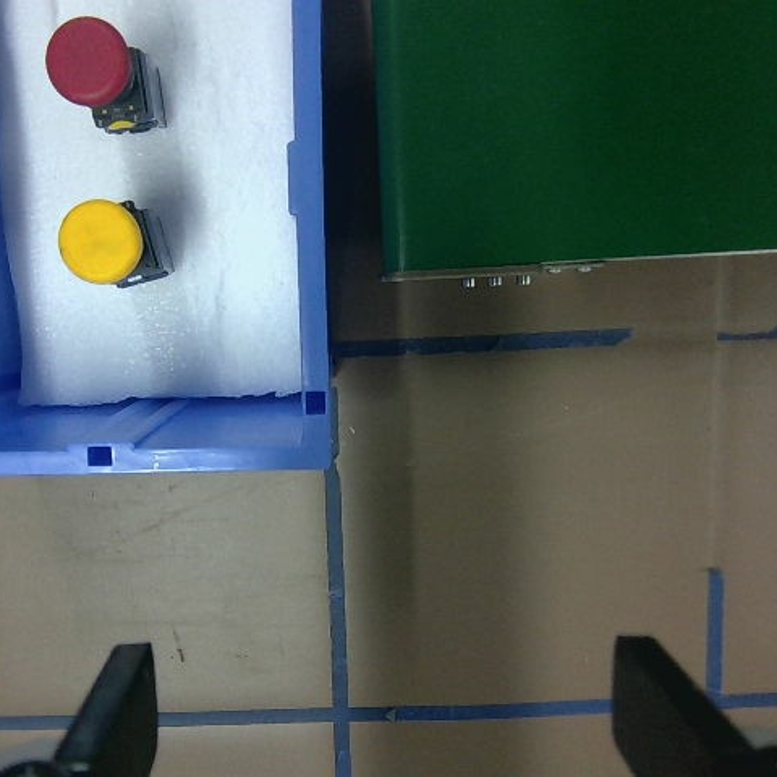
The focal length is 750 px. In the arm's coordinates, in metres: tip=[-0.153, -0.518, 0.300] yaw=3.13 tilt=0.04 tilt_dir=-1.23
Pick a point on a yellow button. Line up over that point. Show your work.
Yellow button: pixel (101, 235)
Where the gripper would land: (350, 444)
Error right in the picture ~ -0.115 m
Error up in the picture ~ 0.116 m
Picture right, in the arm's axes = (cos(yaw), sin(yaw)) = (cos(3.13), sin(3.13)) = (-1.000, 0.012)
Picture up, in the arm's axes = (-sin(yaw), cos(yaw)) = (-0.012, -1.000)
Move = error right * picture right + error up * picture up = -0.115 * (-1.000, 0.012) + 0.116 * (-0.012, -1.000) = (0.114, -0.117) m
Goal = tip + move = (-0.153, -0.518) + (0.114, -0.117) = (-0.039, -0.635) m
Length of the move = sqrt(0.114**2 + (-0.117)**2) = 0.163 m
Already lined up (within 0.02 m)? 0.163 >= 0.02, so no
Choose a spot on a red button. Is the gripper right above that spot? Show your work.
Red button: pixel (86, 52)
Where the gripper would land: (350, 444)
Error right in the picture ~ -0.117 m
Error up in the picture ~ 0.197 m
Picture right, in the arm's axes = (cos(yaw), sin(yaw)) = (cos(3.13), sin(3.13)) = (-1.000, 0.012)
Picture up, in the arm's axes = (-sin(yaw), cos(yaw)) = (-0.012, -1.000)
Move = error right * picture right + error up * picture up = -0.117 * (-1.000, 0.012) + 0.197 * (-0.012, -1.000) = (0.115, -0.198) m
Goal = tip + move = (-0.153, -0.518) + (0.115, -0.198) = (-0.038, -0.716) m
Length of the move = sqrt(0.115**2 + (-0.198)**2) = 0.229 m
Lined up (within 0.02 m)? 0.229 >= 0.02, so no
